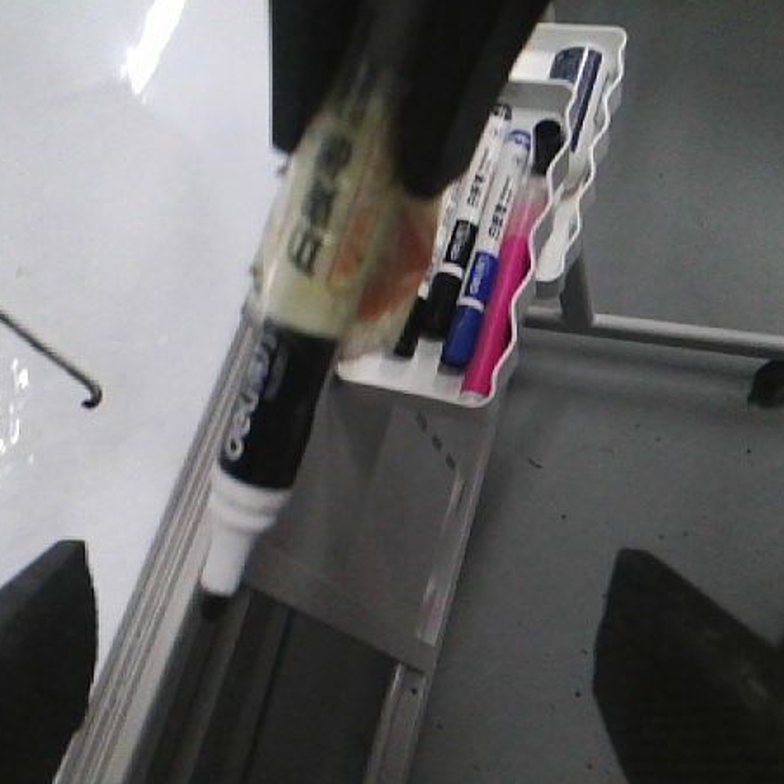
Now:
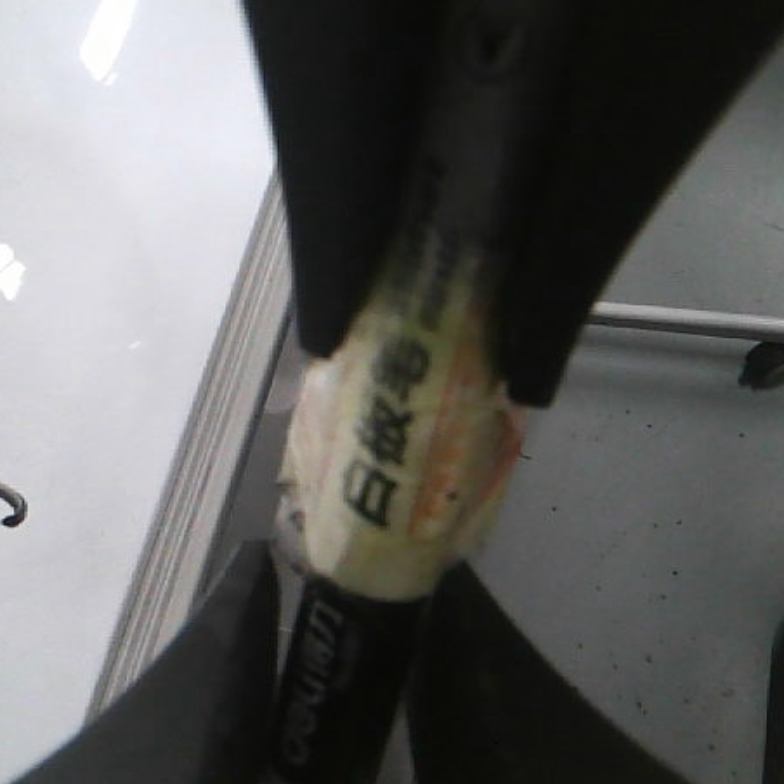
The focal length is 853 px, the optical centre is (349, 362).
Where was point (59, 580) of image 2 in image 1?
[126, 456]
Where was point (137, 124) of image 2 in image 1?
[204, 87]
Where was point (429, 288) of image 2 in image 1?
moved
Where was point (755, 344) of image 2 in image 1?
[764, 363]
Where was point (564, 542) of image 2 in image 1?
[572, 548]
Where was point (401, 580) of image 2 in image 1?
moved
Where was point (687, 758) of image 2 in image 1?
hidden
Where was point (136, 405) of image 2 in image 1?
[193, 319]
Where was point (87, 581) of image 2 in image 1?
[148, 460]
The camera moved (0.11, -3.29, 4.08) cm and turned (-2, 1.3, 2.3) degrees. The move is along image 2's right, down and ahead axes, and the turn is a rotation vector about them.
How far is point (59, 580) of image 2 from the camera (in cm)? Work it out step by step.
In image 1: (126, 456)
Lens distortion: small
Without the rotation = (126, 456) rotated by (2, -1.3, -2.3) degrees = (109, 436)
Shift in y = 436 - 580 = -144 px
Pixels from centre = 436 - 362 = 74 px
Depth = (focal length × move down - pixels from centre × move ahead) / shift = (853 × (-3.29) - 74 × 4.08) / (-144) = (-2806.37 - 301.92) / (-144) = -3108.29 / (-144) = 21.6 cm
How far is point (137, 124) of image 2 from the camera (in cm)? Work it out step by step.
In image 1: (204, 87)
Lens distortion: small
Without the rotation = (204, 87) rotated by (2, -1.3, -2.3) degrees = (170, 59)
Shift in y = 59 - 124 = -65 px
Pixels from centre = 59 - 362 = -303 px
Depth = (focal length × move down - pixels from centre × move ahead) / shift = (853 × (-3.29) - (-303) × 4.08) / (-65) = (-2806.37 - (-1236.24)) / (-65) = -1570.13 / (-65) = 24.2 cm
